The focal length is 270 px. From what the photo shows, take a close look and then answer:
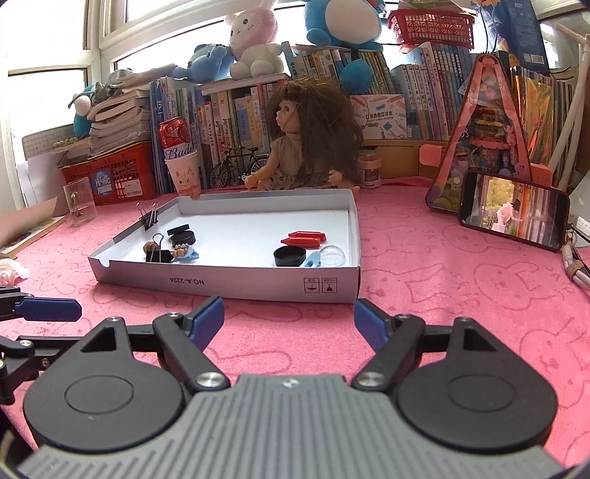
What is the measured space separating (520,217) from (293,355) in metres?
0.33

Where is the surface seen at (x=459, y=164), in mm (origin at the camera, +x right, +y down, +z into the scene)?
(246, -103, 340)

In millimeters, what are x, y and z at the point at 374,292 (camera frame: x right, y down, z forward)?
(72, 51, 230)

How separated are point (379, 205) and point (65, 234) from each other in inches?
25.72

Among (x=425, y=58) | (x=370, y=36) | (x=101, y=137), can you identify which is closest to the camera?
(x=425, y=58)

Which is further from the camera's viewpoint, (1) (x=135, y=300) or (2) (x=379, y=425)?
(1) (x=135, y=300)

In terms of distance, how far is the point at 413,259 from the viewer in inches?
10.62

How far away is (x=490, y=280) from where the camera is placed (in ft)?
0.71

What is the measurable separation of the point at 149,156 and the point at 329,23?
537 mm

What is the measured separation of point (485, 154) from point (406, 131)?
226 millimetres

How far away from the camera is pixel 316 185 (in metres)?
0.49

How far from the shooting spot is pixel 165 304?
0.761ft

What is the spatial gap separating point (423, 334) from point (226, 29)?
88.9 cm

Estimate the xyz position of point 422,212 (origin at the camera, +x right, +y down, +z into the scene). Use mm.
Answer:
(200, -34, 387)

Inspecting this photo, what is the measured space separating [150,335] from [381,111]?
564 mm

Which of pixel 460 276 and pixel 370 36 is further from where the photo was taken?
pixel 370 36

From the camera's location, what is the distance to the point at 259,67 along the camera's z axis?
53.9cm

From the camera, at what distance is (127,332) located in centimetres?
7.3

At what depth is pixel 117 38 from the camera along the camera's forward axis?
0.65 meters

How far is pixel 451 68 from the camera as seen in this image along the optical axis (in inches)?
17.92

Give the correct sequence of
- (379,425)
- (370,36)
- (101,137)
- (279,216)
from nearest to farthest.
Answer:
(379,425) → (279,216) → (370,36) → (101,137)

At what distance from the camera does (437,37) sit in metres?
0.44

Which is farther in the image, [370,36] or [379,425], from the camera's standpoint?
[370,36]
